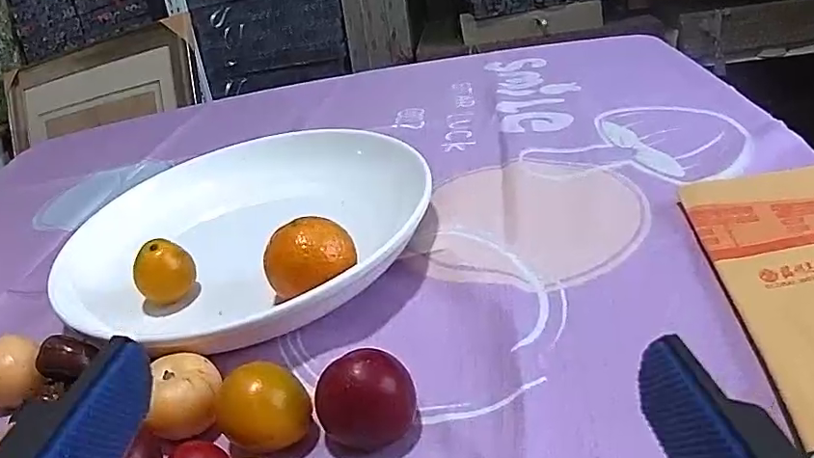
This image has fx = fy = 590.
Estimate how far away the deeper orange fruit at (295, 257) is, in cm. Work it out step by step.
Real size ≈ 4.7 cm
Edge pixels: (265, 274), (345, 231)
Size in pixels = sqrt((345 - 265)^2 + (274 - 231)^2) = 91 px
Distance = focal length * real size / size in pixels = 590 * 4.7 / 91 = 30.5 cm
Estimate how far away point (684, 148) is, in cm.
41.0
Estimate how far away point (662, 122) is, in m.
0.460
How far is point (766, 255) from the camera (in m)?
0.267
